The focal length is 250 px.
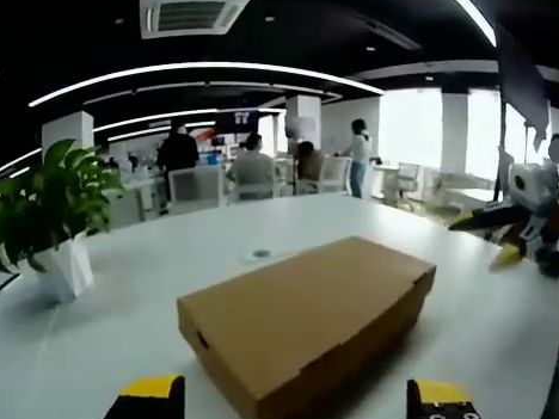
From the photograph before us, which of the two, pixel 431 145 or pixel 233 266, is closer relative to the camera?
pixel 233 266

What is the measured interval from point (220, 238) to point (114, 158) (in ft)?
21.167

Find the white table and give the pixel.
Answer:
[80,356]

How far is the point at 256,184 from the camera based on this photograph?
2.709 metres

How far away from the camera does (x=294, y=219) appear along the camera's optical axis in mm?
859

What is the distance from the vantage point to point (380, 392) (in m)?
0.200

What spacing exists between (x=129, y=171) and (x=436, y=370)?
5706 mm

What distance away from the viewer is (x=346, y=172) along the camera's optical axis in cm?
318.1

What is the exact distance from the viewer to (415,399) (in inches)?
2.71

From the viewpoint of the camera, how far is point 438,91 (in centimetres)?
375.2

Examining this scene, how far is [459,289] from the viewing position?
1.257 ft

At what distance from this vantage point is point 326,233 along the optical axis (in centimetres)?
71.1

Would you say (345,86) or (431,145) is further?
(345,86)

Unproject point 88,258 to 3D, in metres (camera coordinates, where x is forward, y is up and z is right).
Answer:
(0.611, -0.113, -0.594)

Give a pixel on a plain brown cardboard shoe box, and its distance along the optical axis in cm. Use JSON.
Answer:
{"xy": [307, 331], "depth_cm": 19.0}

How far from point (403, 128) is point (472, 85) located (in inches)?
71.03

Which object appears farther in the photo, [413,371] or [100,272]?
[100,272]

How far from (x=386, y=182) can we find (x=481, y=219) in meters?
4.488

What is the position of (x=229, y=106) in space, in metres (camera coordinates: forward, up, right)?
(6.626, 2.938, -1.395)
